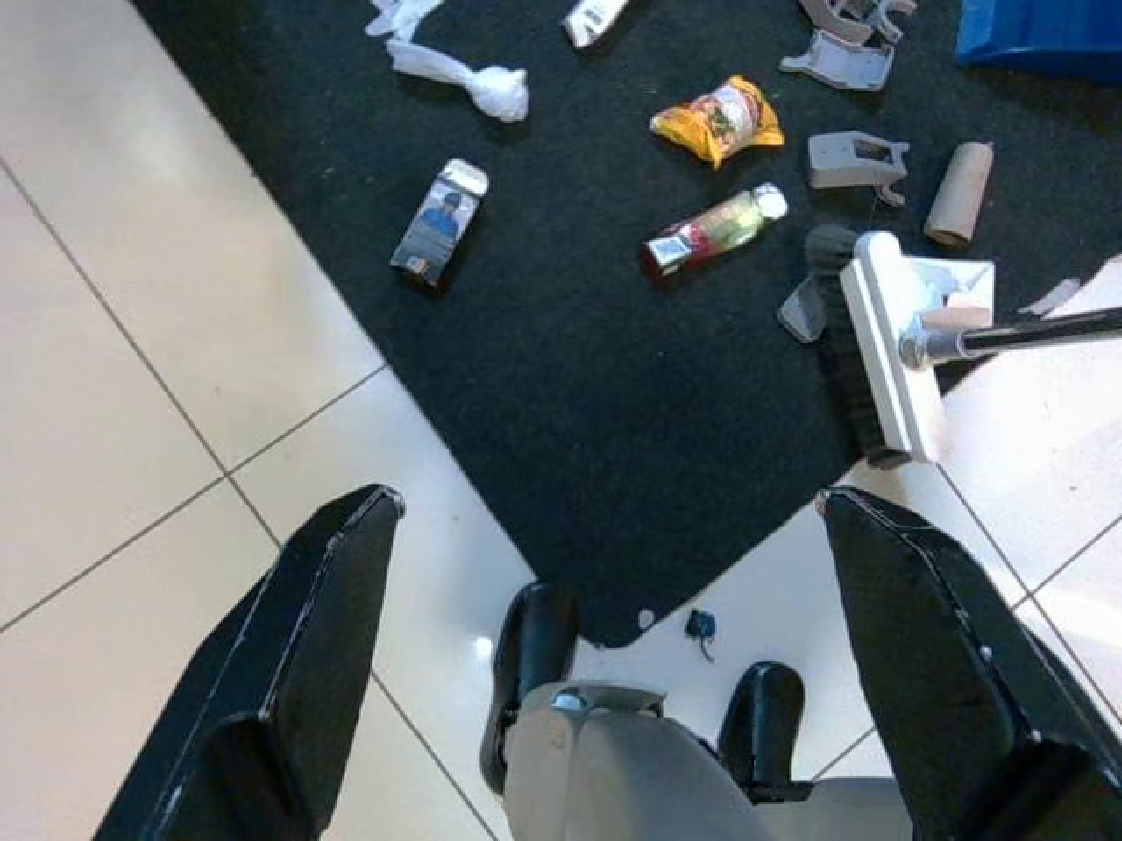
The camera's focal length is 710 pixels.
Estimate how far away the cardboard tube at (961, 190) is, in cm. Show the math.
Real size ~ 10.8 cm
Edges: (944, 244), (978, 143)
Apparent size = sqrt((978 - 944)**2 + (244 - 143)**2) = 107 px
Depth = focal length * real size / apparent size = 710 * 10.8 / 107 = 71.7 cm
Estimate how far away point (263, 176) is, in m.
0.68
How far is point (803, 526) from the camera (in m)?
0.71
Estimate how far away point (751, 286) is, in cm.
72.3
